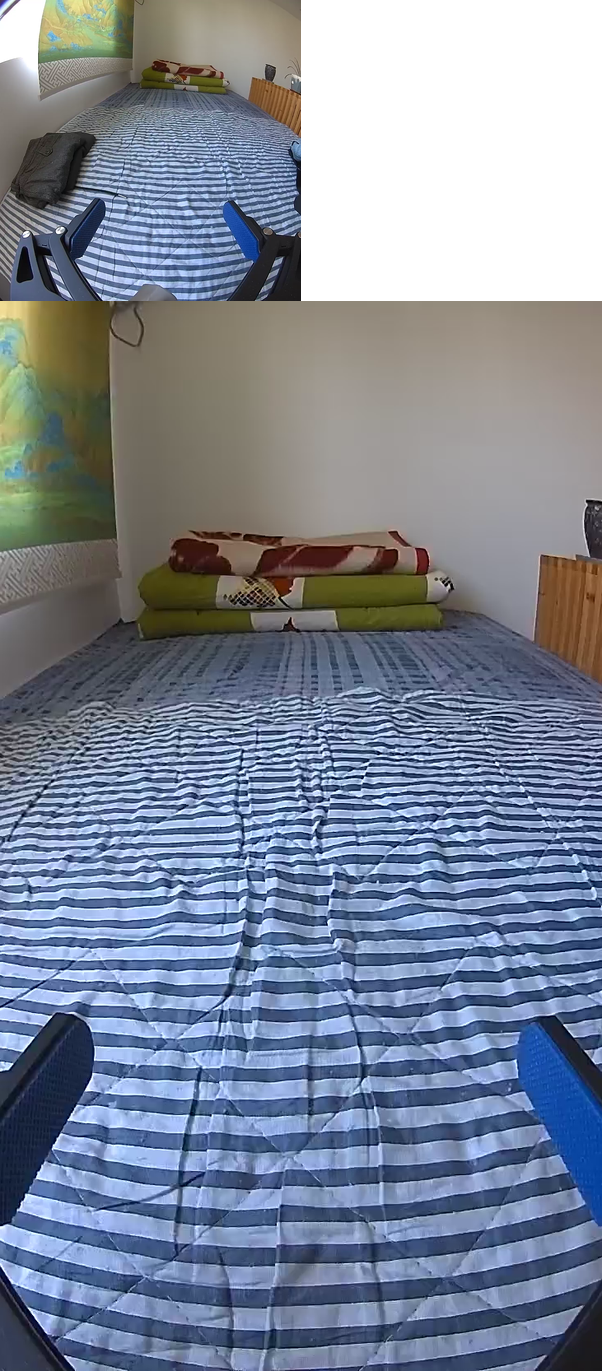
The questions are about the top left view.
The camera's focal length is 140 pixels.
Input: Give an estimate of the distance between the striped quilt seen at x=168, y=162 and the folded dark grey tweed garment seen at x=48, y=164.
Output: It comes to 34.5 cm.
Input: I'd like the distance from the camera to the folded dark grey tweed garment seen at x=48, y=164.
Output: About 32.1 cm from the camera.
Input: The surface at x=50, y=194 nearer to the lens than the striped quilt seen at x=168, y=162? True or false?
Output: true
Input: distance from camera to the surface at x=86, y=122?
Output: Roughly 67.0 cm.
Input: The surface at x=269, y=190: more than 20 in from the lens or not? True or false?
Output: false
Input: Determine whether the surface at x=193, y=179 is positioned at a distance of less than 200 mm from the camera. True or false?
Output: false
